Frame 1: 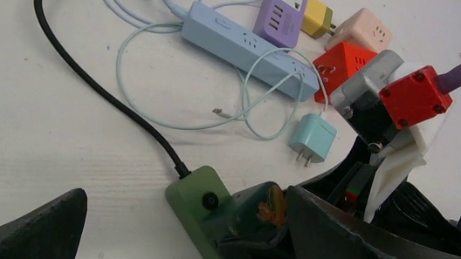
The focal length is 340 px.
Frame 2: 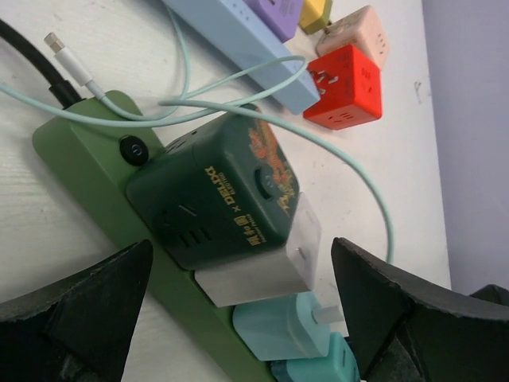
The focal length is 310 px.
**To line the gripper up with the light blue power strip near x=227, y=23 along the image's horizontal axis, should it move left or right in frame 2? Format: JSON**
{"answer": "left"}

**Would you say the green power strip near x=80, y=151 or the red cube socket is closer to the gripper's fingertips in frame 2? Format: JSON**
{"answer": "green power strip"}

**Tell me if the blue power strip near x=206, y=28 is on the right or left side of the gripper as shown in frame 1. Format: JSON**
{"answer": "right"}

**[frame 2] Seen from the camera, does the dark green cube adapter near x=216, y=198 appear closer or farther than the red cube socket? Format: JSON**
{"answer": "closer"}

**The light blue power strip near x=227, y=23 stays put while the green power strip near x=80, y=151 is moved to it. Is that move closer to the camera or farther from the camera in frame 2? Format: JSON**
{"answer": "farther"}

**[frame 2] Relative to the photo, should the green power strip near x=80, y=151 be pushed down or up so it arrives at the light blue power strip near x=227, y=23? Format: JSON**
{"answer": "up"}

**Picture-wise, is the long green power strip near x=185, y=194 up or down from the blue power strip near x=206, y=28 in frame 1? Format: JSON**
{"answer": "down"}

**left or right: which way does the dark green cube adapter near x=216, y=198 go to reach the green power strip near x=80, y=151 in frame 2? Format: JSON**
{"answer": "left"}

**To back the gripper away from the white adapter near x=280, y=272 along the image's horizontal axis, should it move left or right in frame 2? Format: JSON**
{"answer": "left"}

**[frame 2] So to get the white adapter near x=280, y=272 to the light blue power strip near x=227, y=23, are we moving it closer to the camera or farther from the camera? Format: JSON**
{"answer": "farther"}

